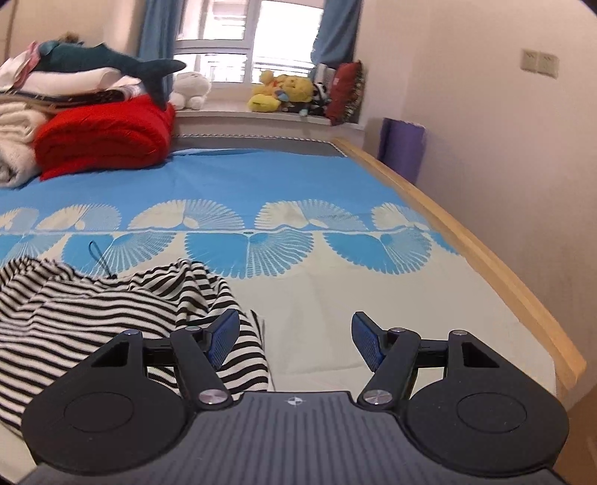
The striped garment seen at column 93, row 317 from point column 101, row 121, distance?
About 0.798 m
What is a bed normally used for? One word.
Sleeping
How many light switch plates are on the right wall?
Two, side by side
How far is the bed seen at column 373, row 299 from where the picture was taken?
About 0.452 m
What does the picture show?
A robot gripper is in front of a bed with a blue and cream patterned cover, a striped garment, folded bedding and plush toys by a window.
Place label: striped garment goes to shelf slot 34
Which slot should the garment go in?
It should go in shelf slot 34.
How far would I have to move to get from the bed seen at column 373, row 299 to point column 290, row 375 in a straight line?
About 0.204 m
